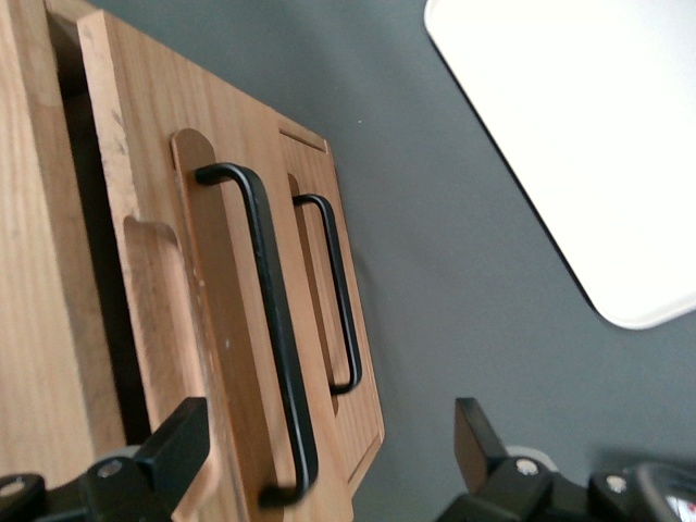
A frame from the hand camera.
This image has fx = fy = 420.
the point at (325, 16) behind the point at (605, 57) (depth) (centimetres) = 9.0
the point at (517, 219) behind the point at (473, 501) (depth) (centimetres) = 34.3
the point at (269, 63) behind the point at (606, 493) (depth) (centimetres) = 41.7
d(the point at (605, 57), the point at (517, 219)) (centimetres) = 16.6
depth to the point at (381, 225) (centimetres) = 47.2
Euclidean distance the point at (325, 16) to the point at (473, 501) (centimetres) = 51.3
